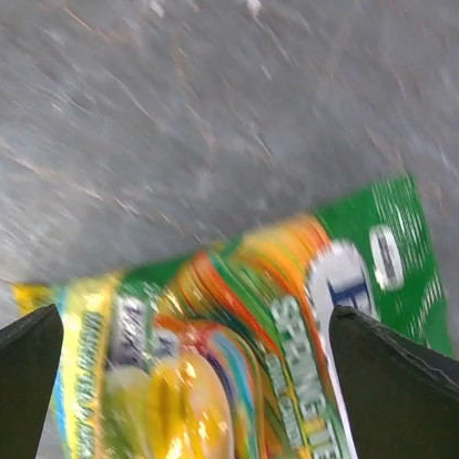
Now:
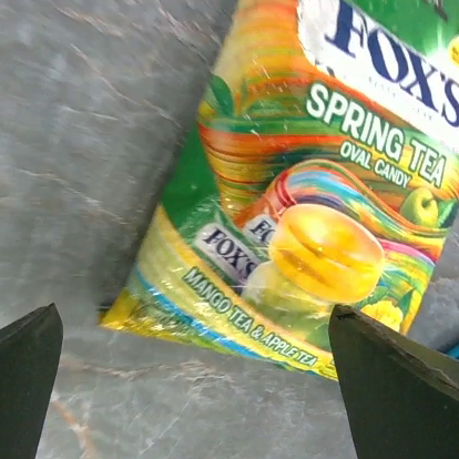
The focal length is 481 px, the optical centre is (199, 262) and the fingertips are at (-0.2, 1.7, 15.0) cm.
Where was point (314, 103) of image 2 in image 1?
[280, 307]
